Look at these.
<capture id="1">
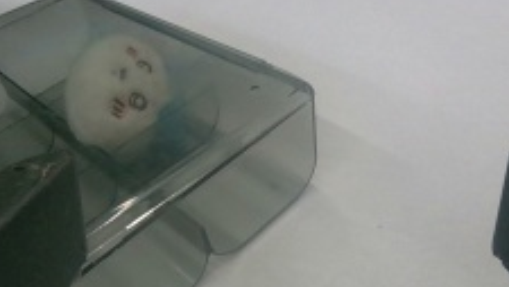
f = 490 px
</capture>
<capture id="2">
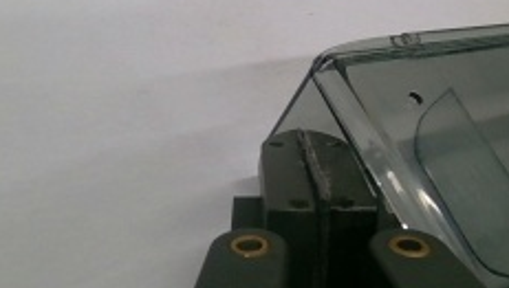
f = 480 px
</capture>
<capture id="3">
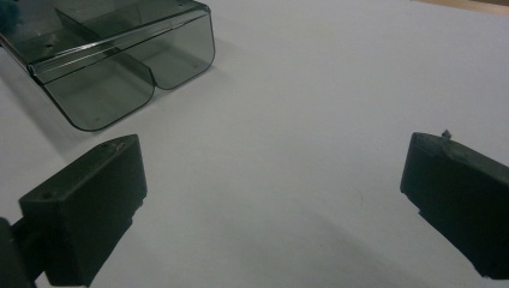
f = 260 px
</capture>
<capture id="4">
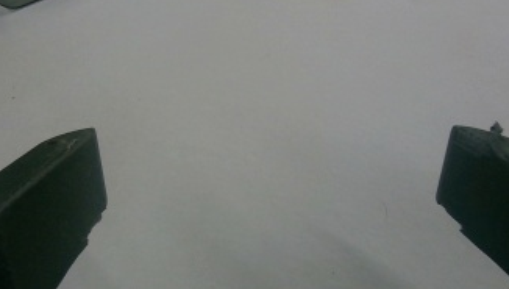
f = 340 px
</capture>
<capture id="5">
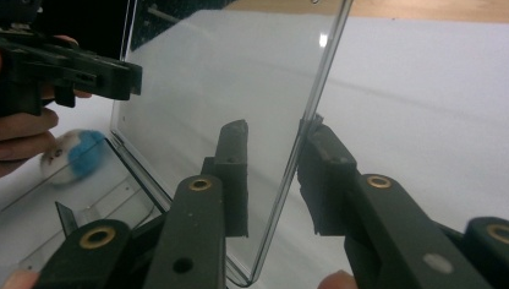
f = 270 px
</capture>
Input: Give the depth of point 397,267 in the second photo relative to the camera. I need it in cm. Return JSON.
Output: {"answer_cm": 6.9}
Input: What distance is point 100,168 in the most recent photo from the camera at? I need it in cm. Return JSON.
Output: {"answer_cm": 26.7}
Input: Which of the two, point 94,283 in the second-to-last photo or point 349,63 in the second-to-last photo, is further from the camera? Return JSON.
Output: {"answer": "point 349,63 in the second-to-last photo"}
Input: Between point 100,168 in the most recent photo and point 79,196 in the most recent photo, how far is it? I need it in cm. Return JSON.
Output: {"answer_cm": 3.4}
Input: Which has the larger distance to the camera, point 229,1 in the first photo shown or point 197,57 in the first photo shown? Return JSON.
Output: {"answer": "point 229,1 in the first photo shown"}
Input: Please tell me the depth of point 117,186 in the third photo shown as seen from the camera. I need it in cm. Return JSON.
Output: {"answer_cm": 7.2}
